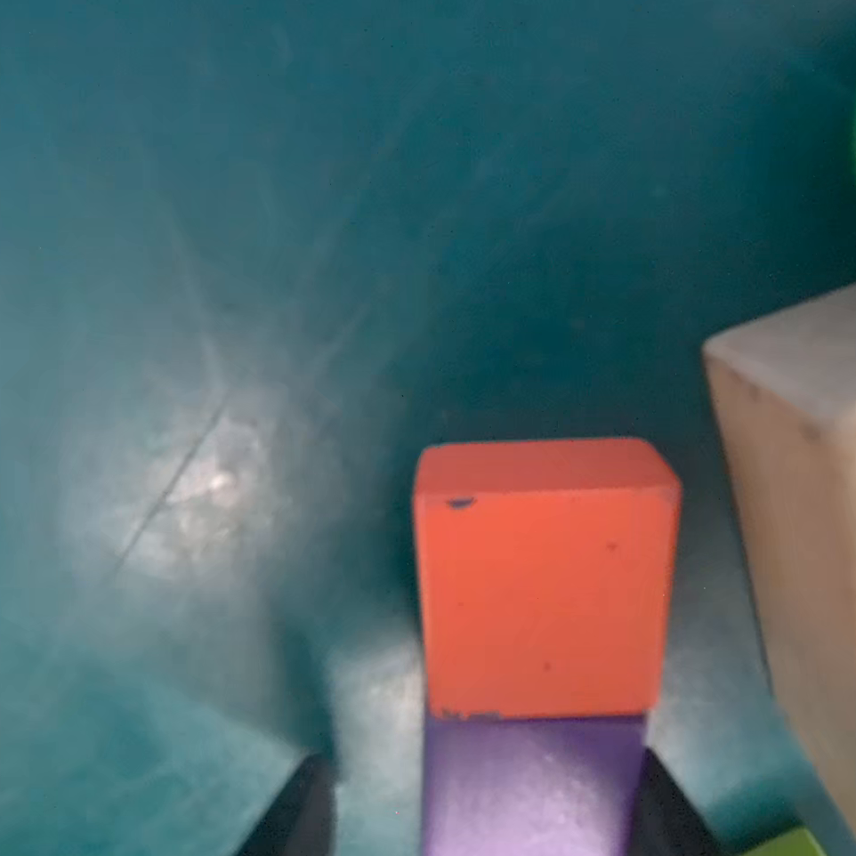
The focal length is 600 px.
| width of the red-orange block in scene | 2.9 centimeters |
| the red-orange block camera depth | 6.7 centimeters |
